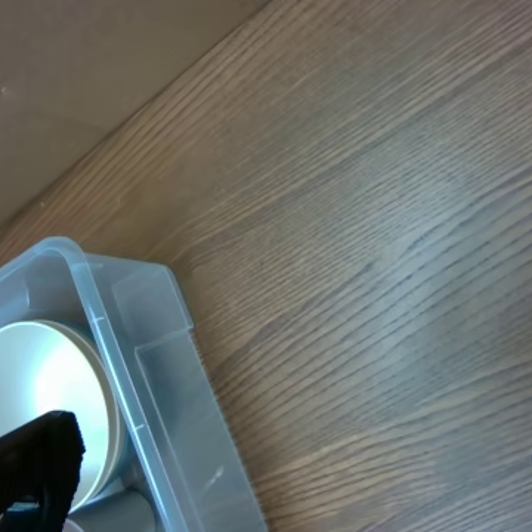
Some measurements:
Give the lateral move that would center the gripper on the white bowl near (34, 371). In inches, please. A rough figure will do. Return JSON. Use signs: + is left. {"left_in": 10}
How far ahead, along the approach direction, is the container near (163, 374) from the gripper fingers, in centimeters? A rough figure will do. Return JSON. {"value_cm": 27}
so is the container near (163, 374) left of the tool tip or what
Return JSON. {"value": true}
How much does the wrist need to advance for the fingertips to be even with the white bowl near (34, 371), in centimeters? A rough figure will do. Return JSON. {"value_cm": 28}
